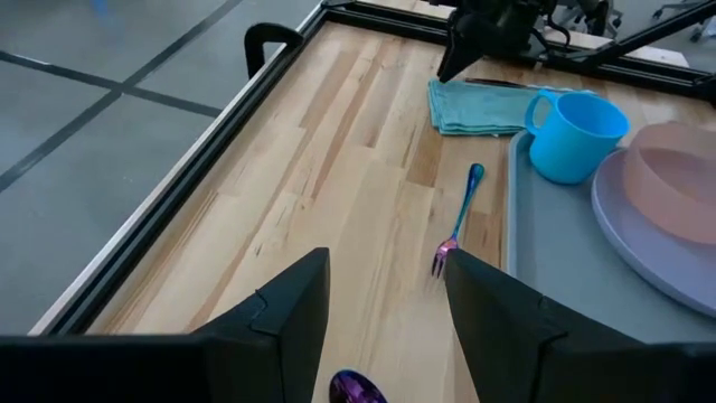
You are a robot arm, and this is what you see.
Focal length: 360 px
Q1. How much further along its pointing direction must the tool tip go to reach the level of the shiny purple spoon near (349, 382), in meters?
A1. 0.122

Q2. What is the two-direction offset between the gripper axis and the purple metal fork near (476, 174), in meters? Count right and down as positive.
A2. 0.141, 0.070

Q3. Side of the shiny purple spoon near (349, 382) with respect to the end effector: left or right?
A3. left

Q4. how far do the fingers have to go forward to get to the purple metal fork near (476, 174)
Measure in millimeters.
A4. 369

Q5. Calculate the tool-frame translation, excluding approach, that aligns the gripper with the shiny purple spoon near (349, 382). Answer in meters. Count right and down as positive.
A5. -0.019, 0.172

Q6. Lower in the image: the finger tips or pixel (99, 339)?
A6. pixel (99, 339)

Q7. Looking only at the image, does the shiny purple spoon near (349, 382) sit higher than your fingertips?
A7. no

